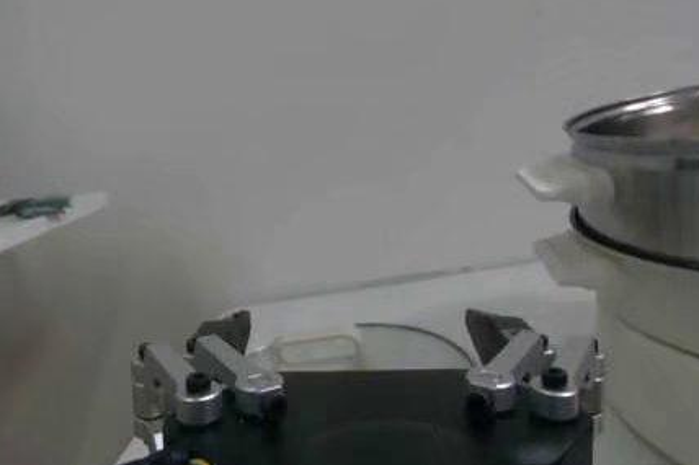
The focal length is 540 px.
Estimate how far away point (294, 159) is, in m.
0.74
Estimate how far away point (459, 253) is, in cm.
74.7
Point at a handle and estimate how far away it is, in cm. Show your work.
Location: (560, 180)
Opposite edges: (520, 171), (613, 188)
Apparent span = √((613 − 520)² + (188 − 171)²) = 95 px
Actual span ≈ 6.4 cm
Distance = focal length × actual span / apparent span = 540 × 6.4 / 95 = 36.4 cm
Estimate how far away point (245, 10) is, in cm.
70.0
